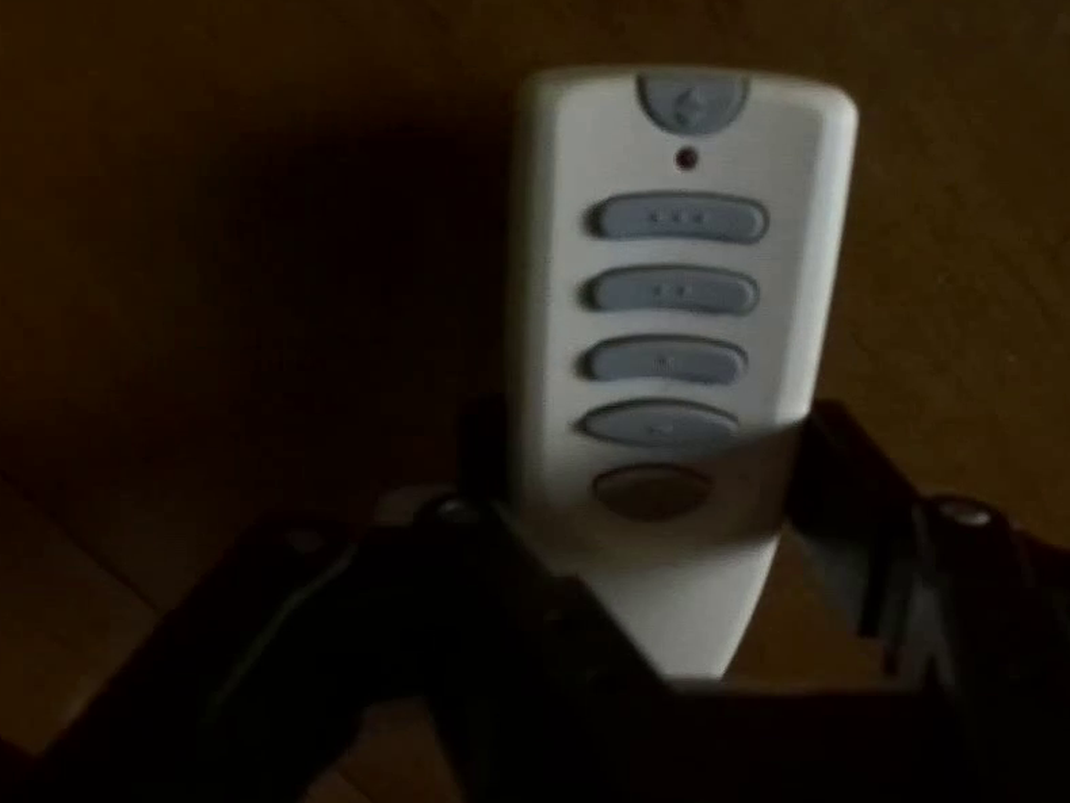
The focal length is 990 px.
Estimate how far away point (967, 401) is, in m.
0.20
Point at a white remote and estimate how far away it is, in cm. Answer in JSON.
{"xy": [680, 328], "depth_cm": 14.4}
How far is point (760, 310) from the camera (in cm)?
14.3
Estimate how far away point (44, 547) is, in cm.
22.1
